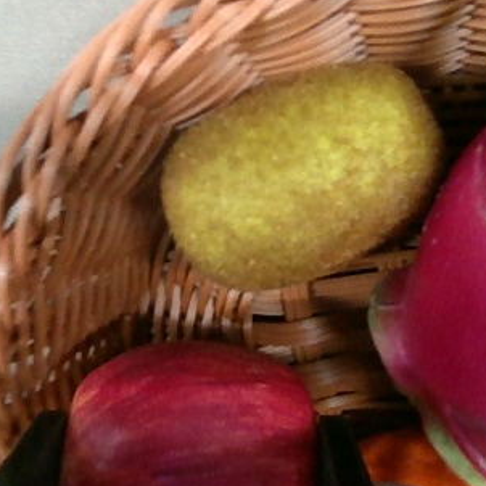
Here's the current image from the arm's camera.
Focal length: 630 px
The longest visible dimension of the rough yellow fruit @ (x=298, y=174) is 65 millimetres.
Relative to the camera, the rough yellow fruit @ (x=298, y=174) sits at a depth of 135 millimetres.
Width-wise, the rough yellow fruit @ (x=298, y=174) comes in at 46 millimetres.
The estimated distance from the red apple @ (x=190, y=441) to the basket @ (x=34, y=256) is 56 millimetres.
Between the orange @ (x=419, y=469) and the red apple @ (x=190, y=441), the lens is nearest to the red apple.
